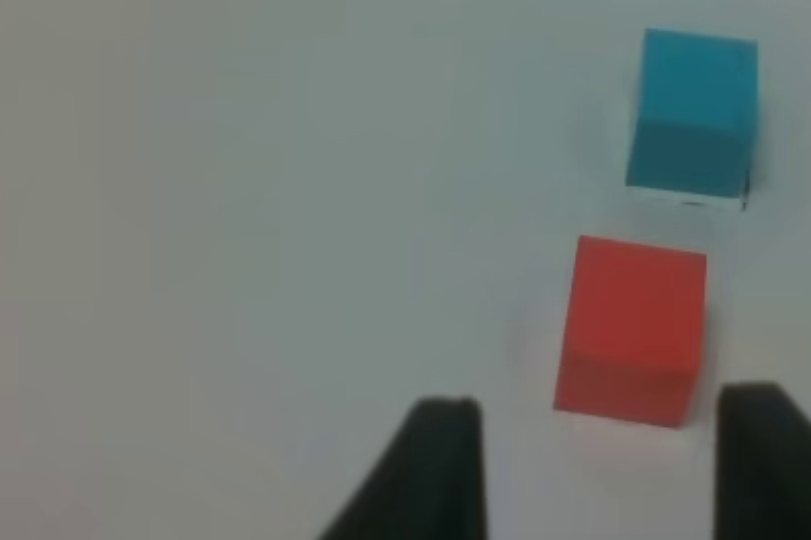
Prompt: Suppose the picture is drawn on a screen starting at its bottom row. Which shows up first, the red cube at (631, 328) or the blue cube at (695, 113)?
Response: the red cube

Prompt: If this image were split down the middle into two tiles, which tile would lack the red cube at (631, 328), right or left?
Response: left

